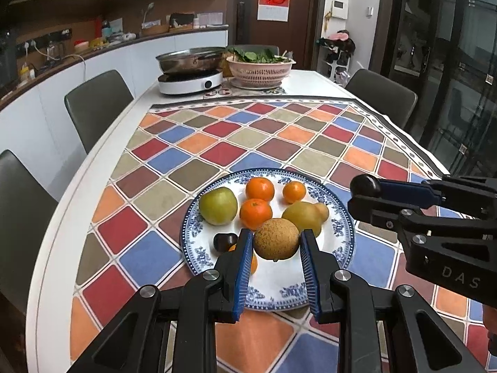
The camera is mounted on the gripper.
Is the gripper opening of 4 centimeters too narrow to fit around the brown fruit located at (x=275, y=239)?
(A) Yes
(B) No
B
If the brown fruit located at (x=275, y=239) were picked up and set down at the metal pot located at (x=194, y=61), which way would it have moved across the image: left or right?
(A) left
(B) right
A
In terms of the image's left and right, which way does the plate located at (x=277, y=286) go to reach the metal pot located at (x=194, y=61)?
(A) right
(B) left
B
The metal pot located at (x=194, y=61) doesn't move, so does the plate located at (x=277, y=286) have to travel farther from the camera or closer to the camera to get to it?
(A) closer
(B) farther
B
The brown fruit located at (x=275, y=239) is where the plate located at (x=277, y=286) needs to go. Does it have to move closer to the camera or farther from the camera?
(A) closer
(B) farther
A
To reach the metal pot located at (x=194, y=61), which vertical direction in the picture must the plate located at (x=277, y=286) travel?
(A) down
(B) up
B
